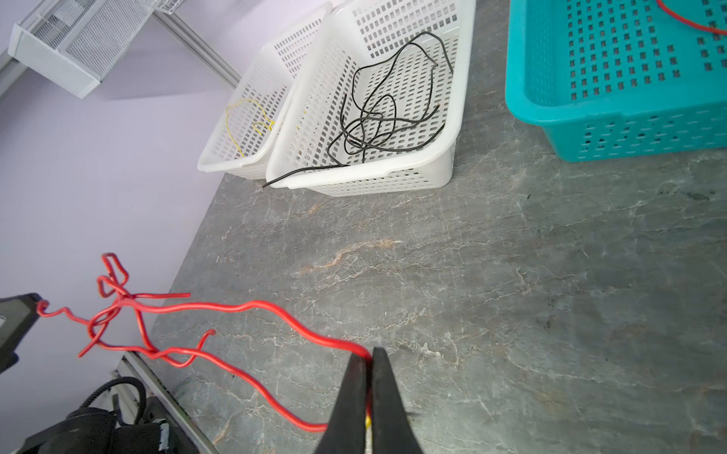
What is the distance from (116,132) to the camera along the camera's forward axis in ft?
1.913

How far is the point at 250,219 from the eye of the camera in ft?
1.769

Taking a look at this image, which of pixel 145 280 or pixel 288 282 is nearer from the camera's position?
pixel 288 282

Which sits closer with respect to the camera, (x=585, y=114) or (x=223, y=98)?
(x=585, y=114)

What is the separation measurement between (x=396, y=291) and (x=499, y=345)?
11.2 cm

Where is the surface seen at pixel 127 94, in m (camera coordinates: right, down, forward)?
(-0.565, -0.272, 0.597)

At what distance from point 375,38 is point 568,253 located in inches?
17.53

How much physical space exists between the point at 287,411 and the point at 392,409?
31.3cm

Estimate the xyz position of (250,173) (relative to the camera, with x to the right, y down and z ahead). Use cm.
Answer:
(-24.0, -8.6, 52.4)

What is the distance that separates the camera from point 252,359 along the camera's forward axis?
0.376 m

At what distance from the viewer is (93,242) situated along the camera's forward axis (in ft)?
1.828

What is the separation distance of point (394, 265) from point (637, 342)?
0.206m

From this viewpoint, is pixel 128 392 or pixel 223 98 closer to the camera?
pixel 128 392

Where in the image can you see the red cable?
[256,303]

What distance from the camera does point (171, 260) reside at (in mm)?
674

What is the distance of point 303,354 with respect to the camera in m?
0.331

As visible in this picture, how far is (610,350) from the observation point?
0.186m

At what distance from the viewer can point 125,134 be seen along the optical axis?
59.7 cm
